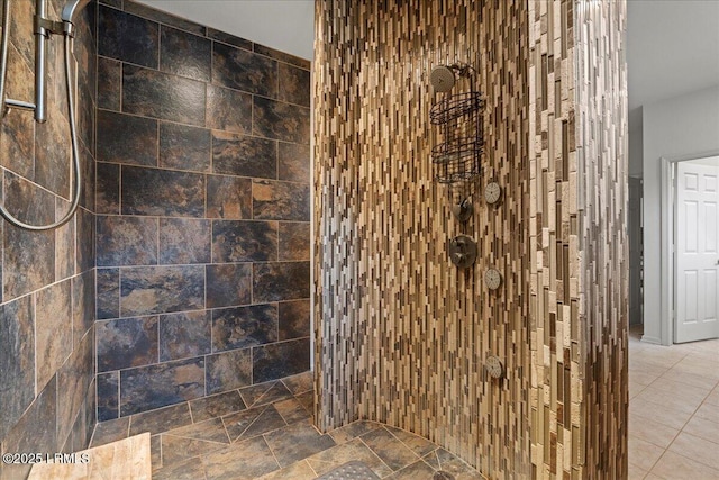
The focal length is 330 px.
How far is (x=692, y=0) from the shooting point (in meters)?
2.22

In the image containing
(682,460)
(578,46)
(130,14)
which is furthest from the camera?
(130,14)

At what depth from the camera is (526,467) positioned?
1.42 m

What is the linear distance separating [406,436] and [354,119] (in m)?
1.92

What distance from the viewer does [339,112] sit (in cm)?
205

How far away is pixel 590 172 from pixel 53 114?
193cm

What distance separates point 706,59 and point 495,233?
10.4 ft

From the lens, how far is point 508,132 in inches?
58.3

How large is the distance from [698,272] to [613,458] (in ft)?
13.7

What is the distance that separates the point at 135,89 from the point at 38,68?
1.55m

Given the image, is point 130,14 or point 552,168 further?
point 130,14

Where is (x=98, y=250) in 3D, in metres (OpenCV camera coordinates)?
(-1.64, 0.06, 2.10)

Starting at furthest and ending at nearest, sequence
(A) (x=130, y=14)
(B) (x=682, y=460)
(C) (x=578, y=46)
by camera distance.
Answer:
1. (A) (x=130, y=14)
2. (B) (x=682, y=460)
3. (C) (x=578, y=46)

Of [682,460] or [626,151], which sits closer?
[626,151]

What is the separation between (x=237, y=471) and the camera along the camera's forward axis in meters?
1.66

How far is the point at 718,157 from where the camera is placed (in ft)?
13.8

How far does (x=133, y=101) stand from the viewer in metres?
2.19

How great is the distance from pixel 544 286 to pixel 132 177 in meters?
2.43

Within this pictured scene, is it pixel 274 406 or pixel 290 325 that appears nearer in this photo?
pixel 274 406

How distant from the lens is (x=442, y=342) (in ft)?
5.91

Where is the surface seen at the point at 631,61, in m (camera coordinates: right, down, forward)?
(2.46, -1.61, 3.02)

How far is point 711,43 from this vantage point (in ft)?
8.86

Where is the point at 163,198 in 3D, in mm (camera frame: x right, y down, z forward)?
(-1334, -283, 2279)
